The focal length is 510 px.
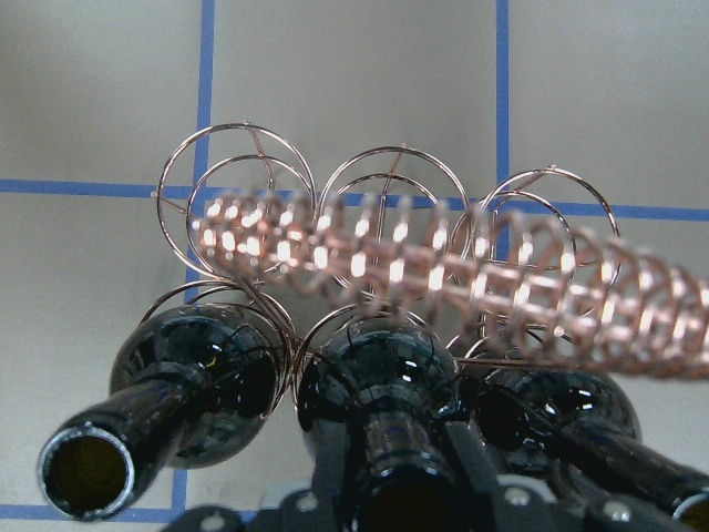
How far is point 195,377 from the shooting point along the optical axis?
19.5 cm

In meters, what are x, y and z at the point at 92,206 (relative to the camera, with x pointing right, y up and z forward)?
(-0.204, 0.043, 0.388)

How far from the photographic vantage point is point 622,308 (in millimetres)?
77

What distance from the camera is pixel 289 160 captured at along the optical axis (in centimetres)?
39.7

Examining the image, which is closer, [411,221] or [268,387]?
[268,387]

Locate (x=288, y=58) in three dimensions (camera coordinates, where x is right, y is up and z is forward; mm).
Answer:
(-57, 161, 404)

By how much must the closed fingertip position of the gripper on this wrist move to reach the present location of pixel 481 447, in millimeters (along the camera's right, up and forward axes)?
(21, 11, -24)

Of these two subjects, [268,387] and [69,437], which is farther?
[268,387]

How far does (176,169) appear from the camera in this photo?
1.290 ft

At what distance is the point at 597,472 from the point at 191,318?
16.9 centimetres

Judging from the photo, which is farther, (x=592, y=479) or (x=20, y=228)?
(x=20, y=228)

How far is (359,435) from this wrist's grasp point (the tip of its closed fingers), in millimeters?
19

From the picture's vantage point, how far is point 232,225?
77mm

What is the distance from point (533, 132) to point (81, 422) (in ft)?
1.229

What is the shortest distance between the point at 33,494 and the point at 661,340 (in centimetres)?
43.5

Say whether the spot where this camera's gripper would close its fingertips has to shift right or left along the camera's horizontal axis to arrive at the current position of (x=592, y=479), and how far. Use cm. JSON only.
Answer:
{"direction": "right", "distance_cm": 7.1}

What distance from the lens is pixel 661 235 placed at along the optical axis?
1.324 feet

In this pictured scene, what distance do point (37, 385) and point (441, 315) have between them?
303 mm

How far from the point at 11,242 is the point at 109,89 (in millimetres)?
137

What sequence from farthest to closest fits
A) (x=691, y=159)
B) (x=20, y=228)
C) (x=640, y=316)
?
(x=691, y=159) → (x=20, y=228) → (x=640, y=316)

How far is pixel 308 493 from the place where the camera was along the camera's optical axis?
11.5cm

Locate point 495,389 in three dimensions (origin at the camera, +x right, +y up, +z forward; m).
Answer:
(0.064, -0.060, 0.244)

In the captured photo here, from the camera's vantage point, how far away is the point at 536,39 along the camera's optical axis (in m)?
0.414

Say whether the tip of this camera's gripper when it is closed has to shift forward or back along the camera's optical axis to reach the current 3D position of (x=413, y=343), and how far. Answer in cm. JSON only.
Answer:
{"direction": "forward", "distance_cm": 5.4}

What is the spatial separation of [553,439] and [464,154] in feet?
0.818

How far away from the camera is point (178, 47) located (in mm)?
401

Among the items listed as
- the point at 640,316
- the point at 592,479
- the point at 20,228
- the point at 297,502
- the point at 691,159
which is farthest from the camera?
the point at 691,159
